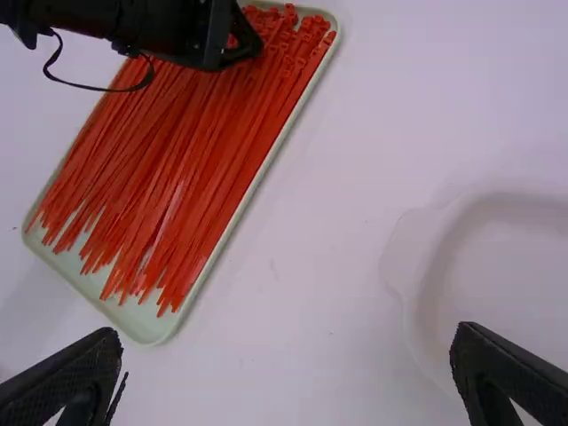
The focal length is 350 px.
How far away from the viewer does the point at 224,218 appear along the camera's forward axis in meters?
0.32

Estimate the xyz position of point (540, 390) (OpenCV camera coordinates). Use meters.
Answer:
(0.047, 0.032, 0.064)

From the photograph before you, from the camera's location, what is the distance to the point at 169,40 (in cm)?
26.7

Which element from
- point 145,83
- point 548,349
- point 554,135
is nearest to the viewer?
point 548,349

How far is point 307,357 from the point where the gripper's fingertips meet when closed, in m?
0.19

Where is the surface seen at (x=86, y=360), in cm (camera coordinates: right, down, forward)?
(-4.6, 3.3, 7.9)

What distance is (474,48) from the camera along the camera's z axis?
30.1 centimetres

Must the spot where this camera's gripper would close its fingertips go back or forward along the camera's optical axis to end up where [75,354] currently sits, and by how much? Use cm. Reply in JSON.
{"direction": "back", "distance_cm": 1.8}

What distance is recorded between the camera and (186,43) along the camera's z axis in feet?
0.92

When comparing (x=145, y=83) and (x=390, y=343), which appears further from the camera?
(x=145, y=83)

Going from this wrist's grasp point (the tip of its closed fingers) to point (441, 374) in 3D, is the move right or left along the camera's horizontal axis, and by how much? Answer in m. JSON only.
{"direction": "right", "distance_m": 0.092}

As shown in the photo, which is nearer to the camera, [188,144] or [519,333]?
[519,333]

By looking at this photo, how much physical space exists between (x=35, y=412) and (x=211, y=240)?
25.9 cm

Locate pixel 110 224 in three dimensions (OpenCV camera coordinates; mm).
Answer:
(-188, 8, 372)

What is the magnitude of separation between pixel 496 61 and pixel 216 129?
0.26 m

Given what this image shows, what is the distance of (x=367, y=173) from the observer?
0.984 feet

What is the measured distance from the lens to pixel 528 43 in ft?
0.94

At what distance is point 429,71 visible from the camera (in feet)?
1.01

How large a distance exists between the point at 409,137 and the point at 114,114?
0.34 meters

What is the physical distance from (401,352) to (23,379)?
238 mm

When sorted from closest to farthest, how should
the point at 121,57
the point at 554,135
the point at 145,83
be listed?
the point at 554,135, the point at 145,83, the point at 121,57

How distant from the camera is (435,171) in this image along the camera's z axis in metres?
0.28

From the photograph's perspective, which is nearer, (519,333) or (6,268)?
(519,333)

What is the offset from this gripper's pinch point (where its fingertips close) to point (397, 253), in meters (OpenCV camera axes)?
(0.074, -0.011, 0.137)

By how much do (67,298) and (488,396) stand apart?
0.41m

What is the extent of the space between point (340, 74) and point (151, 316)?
0.29m

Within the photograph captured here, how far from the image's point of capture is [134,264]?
347mm
